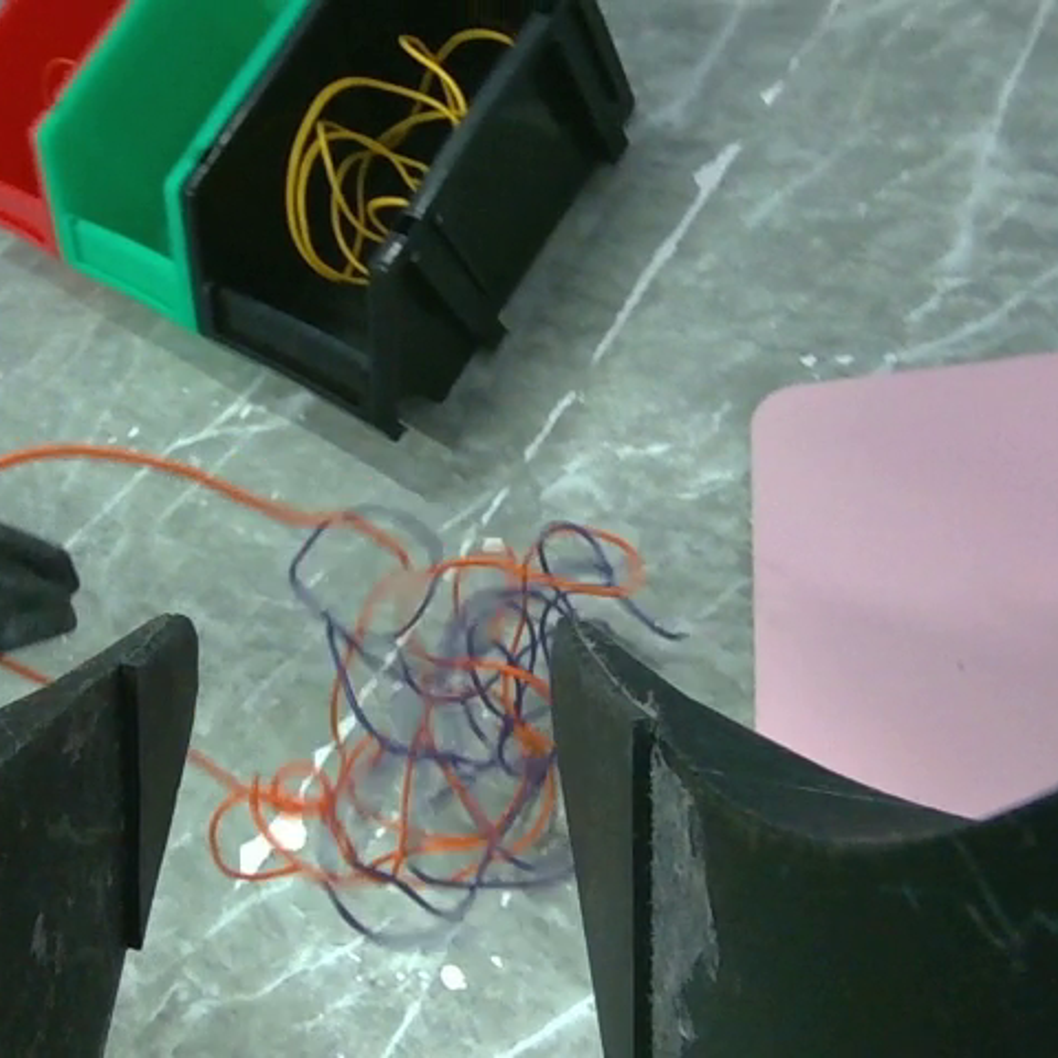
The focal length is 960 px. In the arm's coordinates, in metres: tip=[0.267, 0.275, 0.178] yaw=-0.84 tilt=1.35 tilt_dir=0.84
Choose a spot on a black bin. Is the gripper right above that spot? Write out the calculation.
Black bin: at (373, 342)
Going straight down, the gripper lands at: (650, 810)
Offset right in the picture ~ -0.063 m
Offset up in the picture ~ 0.152 m
Picture right, in the arm's axes = (cos(yaw), sin(yaw)) = (cos(-0.84), sin(-0.84)) = (0.667, -0.745)
Picture up, in the arm's axes = (-sin(yaw), cos(yaw)) = (0.745, 0.667)
Move = offset right * picture right + offset up * picture up = -0.063 * (0.667, -0.745) + 0.152 * (0.745, 0.667) = (0.071, 0.148) m
New position = tip + move = (0.267, 0.275) + (0.071, 0.148) = (0.338, 0.423) m
Length of the move = sqrt(0.071**2 + 0.148**2) = 0.164 m
Lined up (within 0.02 m)? 0.164 >= 0.02, so no
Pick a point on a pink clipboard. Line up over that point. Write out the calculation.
Pink clipboard: at (1041, 516)
Going straight down, the gripper lands at: (650, 810)
Offset right in the picture ~ 0.118 m
Offset up in the picture ~ 0.069 m
Picture right, in the arm's axes = (cos(yaw), sin(yaw)) = (cos(-0.84), sin(-0.84)) = (0.667, -0.745)
Picture up, in the arm's axes = (-sin(yaw), cos(yaw)) = (0.745, 0.667)
Move = offset right * picture right + offset up * picture up = 0.118 * (0.667, -0.745) + 0.069 * (0.745, 0.667) = (0.130, -0.042) m
New position = tip + move = (0.267, 0.275) + (0.130, -0.042) = (0.397, 0.233) m
Length of the move = sqrt(0.130**2 + (-0.042)**2) = 0.137 m
Already lined up (within 0.02 m)? 0.137 >= 0.02, so no
